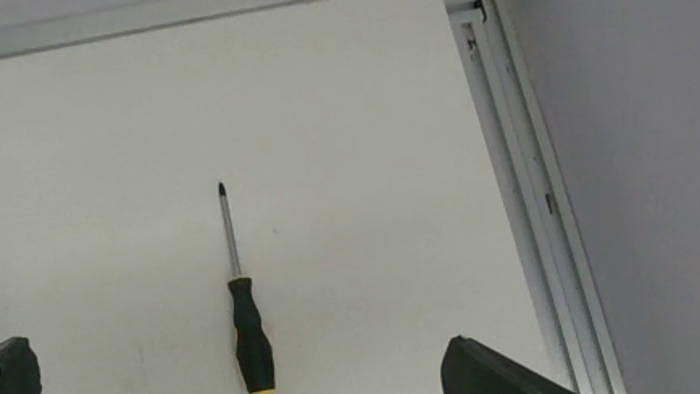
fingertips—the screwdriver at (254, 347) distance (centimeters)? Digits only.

32.1

